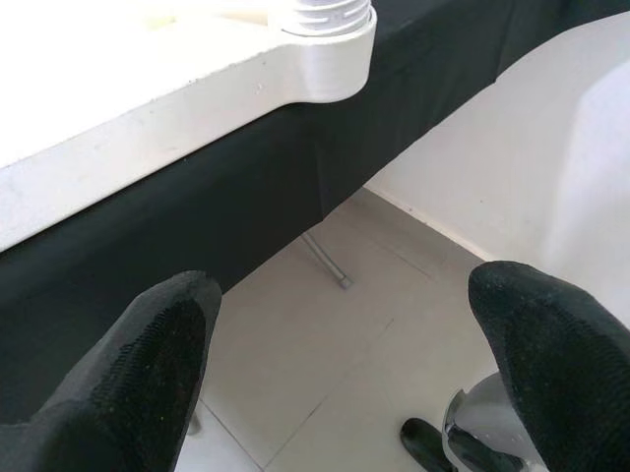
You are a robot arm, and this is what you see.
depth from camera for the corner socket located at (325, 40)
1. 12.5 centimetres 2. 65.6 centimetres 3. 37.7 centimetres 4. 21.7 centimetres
4
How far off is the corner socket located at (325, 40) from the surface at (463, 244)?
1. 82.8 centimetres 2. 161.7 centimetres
1
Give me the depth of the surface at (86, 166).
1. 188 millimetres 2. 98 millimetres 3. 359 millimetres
1
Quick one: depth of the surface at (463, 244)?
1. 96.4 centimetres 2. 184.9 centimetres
1
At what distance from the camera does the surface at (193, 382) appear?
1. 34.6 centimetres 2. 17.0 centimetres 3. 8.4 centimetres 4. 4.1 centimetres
3
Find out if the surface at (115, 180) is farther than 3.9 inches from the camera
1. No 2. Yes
2
